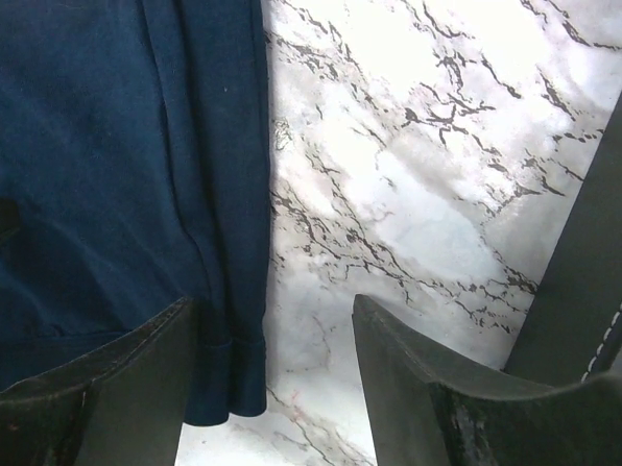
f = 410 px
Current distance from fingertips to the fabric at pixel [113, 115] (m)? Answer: about 0.091 m
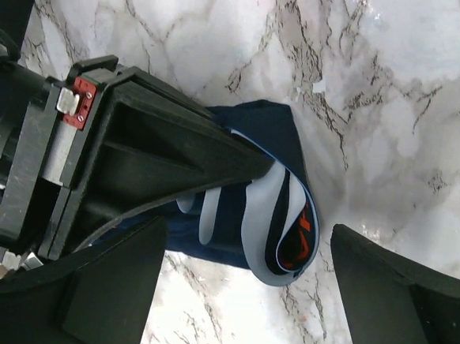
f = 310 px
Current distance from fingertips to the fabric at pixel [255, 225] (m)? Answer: about 0.015 m
